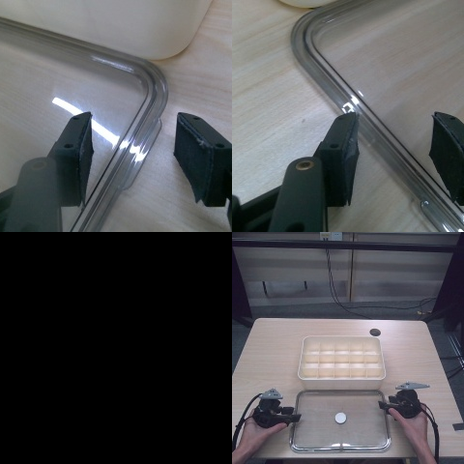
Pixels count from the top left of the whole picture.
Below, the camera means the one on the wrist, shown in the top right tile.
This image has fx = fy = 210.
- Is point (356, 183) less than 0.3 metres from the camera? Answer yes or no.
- yes
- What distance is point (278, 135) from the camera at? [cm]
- Roughly 10.7 centimetres from the viewpoint.
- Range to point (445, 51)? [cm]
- It's roughly 15.1 centimetres from the lens.
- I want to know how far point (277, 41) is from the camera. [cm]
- Depth: 12.8 centimetres.
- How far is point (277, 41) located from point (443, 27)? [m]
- It's about 0.126 metres.
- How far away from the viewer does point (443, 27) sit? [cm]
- That's 16.2 centimetres.
